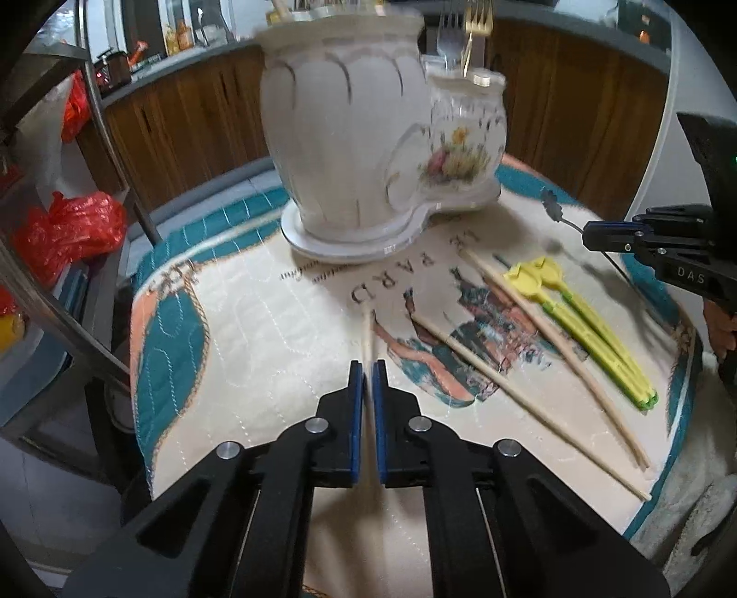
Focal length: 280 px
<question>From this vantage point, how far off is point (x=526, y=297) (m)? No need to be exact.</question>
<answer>around 0.16 m</answer>
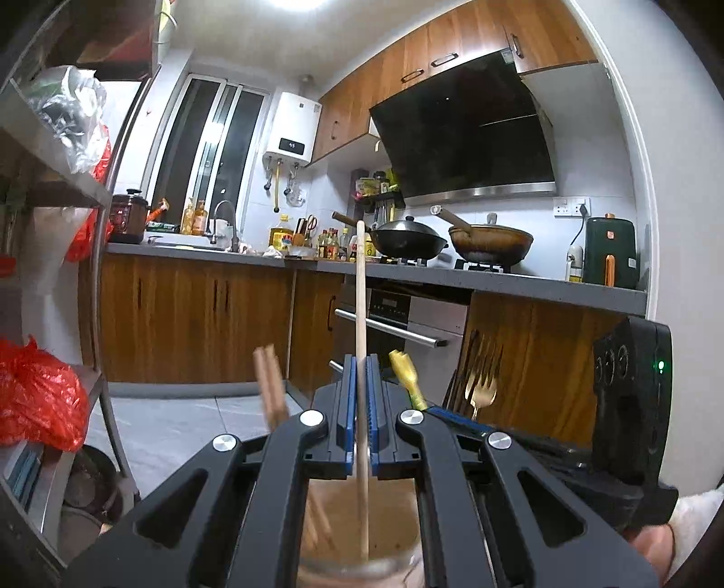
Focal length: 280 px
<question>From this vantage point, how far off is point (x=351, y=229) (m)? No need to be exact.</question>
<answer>around 1.86 m</answer>
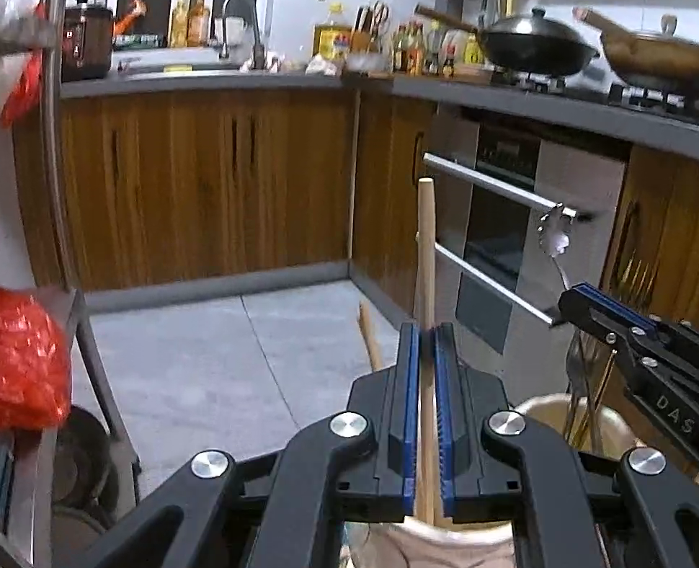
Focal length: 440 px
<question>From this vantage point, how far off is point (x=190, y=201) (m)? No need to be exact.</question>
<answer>around 1.40 m</answer>
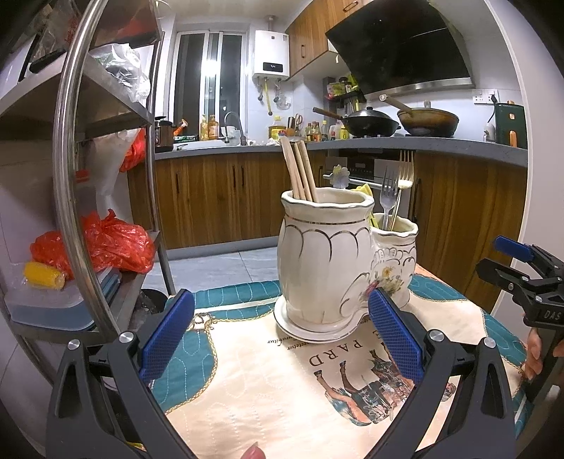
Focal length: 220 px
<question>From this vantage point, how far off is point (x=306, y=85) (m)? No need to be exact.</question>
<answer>around 1.70 m</answer>
